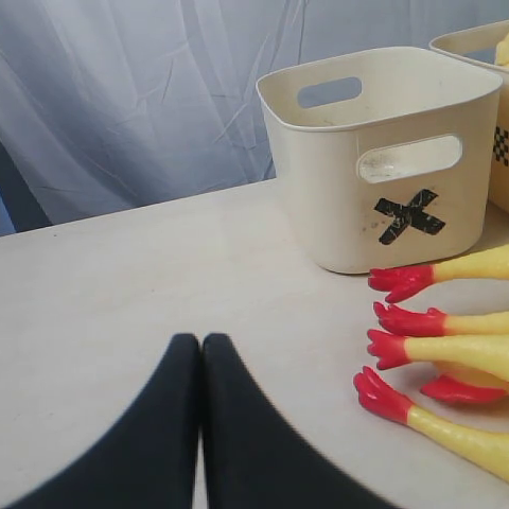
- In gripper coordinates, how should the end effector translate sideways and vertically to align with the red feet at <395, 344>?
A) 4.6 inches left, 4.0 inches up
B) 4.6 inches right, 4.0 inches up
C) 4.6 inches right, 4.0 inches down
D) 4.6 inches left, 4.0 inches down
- C
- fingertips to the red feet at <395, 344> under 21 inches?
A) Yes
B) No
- A
